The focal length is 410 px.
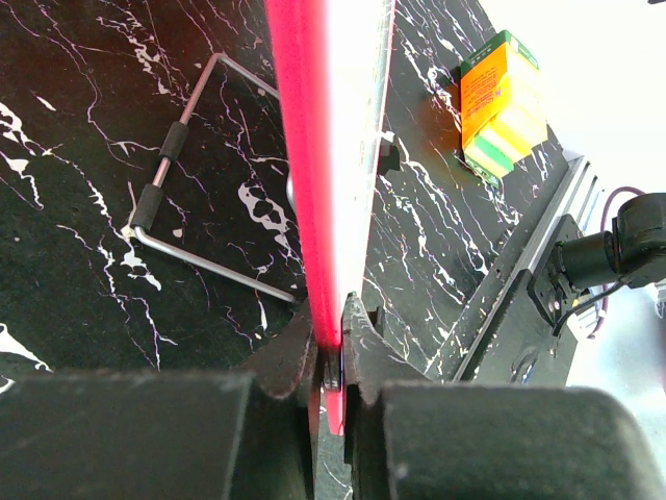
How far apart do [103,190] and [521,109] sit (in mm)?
408

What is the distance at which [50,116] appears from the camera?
21.4cm

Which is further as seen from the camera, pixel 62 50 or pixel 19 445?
pixel 62 50

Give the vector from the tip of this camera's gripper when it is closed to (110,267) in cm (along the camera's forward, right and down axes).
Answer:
(6.2, -11.5, -1.2)

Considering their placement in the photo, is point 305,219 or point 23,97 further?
point 23,97

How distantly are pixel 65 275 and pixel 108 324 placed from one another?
0.104 feet

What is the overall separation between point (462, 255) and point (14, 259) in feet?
1.167

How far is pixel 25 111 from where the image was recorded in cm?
20.8

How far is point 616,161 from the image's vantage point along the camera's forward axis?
0.696 m

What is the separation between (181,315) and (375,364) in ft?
0.550

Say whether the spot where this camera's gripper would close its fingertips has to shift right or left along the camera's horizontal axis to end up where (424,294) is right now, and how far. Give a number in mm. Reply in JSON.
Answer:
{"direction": "right", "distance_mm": 80}

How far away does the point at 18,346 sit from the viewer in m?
0.179

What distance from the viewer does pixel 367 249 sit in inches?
12.98

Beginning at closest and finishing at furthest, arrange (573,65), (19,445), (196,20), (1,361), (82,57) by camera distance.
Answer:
(19,445), (1,361), (82,57), (196,20), (573,65)

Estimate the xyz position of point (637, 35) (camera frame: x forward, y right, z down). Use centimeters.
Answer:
(58.3, 43.9, -31.6)

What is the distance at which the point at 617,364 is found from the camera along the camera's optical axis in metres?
0.555

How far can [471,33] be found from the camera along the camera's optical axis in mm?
573

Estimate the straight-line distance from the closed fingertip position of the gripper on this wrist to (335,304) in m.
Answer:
0.058

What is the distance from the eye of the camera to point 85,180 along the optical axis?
0.708 ft

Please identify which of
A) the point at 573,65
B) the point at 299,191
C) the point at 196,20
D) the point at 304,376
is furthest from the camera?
the point at 573,65

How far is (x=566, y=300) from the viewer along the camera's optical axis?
19.38 inches

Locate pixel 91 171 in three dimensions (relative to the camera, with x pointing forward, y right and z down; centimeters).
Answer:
(21.8, -13.2, -4.5)

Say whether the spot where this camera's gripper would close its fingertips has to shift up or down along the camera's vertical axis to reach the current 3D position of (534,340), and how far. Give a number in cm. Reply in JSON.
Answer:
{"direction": "down", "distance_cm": 7.5}

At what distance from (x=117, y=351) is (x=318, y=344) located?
0.145 metres

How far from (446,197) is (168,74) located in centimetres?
28.1

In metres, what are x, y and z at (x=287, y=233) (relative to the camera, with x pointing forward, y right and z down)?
(0.285, -0.033, -0.014)

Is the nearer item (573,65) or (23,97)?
(23,97)
